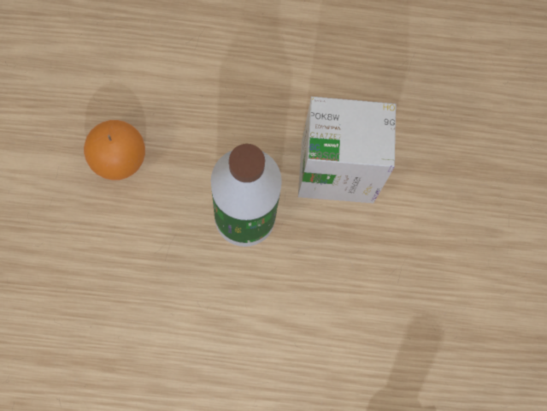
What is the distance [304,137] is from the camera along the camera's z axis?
76.4 centimetres

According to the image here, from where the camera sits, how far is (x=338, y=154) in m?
0.69

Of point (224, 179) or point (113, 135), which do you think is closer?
point (224, 179)

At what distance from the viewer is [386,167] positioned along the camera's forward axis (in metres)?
0.69

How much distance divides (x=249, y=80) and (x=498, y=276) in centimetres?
33.6

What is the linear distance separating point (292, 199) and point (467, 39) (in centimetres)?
27.6

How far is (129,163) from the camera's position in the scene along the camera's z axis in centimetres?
75.7

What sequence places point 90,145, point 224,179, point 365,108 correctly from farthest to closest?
point 90,145 → point 365,108 → point 224,179

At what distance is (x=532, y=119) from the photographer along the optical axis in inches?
33.00

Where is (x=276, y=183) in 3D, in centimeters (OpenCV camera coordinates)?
(0.3, -1.9, 67.1)

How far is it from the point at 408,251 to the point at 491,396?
0.16m

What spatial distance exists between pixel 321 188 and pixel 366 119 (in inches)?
3.77

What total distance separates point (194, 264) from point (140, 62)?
9.16 inches

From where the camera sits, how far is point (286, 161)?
81.1 centimetres

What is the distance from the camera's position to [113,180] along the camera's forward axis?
0.78 metres

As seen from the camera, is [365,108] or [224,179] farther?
[365,108]

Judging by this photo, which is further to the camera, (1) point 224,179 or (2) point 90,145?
(2) point 90,145

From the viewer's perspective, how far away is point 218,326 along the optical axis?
75.8 cm

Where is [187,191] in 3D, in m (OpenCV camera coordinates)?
(-0.089, -0.015, 0.797)

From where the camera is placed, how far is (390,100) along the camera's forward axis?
2.746 ft

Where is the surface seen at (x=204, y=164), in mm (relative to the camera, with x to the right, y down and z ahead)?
(-72, -43, 806)

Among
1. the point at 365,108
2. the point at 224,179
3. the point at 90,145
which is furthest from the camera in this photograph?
the point at 90,145

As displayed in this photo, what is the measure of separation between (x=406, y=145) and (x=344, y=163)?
0.15 meters
